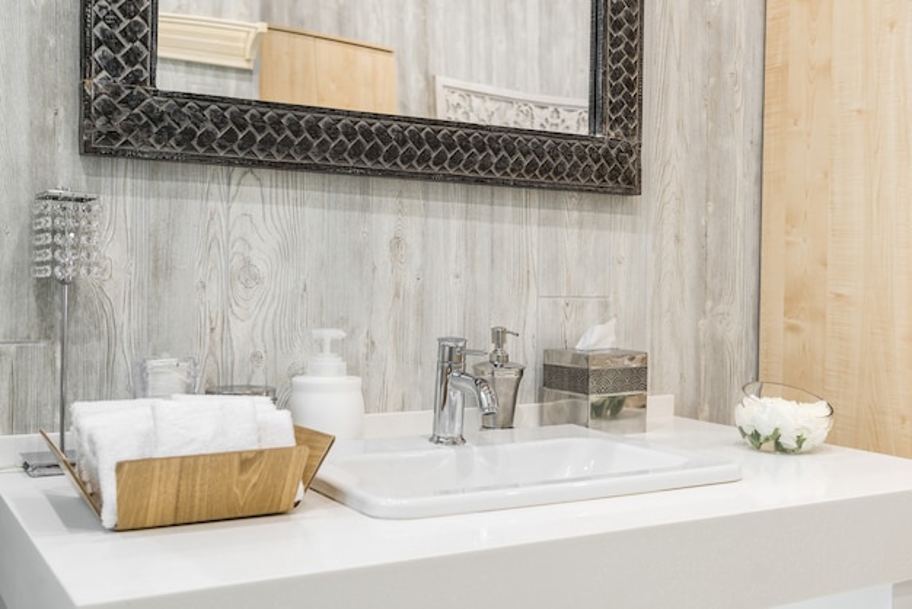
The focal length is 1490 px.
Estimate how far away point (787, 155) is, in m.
2.684
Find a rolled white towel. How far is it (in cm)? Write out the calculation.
Position in the image: (114, 450)
Edges: (102, 525), (127, 410)
Size in pixels = sqrt((127 - 102)^2 + (525 - 410)^2) = 118 px
Actual size ≈ 13.3 cm
Depth = focal length * actual size / size in pixels = 1490 * 13.3 / 118 = 167.9 cm
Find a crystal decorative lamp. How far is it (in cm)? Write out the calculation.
Position in the image: (61, 264)
Edges: (47, 474), (70, 191)
Size in pixels = sqrt((70 - 47)^2 + (474 - 191)^2) = 284 px
Actual size ≈ 37.7 cm
Depth = focal length * actual size / size in pixels = 1490 * 37.7 / 284 = 197.8 cm
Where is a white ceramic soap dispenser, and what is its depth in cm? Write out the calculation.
Position in the image: (328, 392)
Edges: (318, 329), (337, 437)
Size in pixels = sqrt((337 - 318)^2 + (437 - 329)^2) = 110 px
Actual size ≈ 15.7 cm
Depth = focal length * actual size / size in pixels = 1490 * 15.7 / 110 = 212.7 cm
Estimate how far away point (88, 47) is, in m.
2.025
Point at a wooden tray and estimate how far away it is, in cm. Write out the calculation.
Position in the image: (207, 484)
Edges: (85, 499), (321, 464)
Size in pixels = sqrt((321 - 85)^2 + (499 - 464)^2) = 239 px
Actual size ≈ 27.0 cm
Depth = focal length * actual size / size in pixels = 1490 * 27.0 / 239 = 168.3 cm
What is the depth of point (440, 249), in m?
2.343
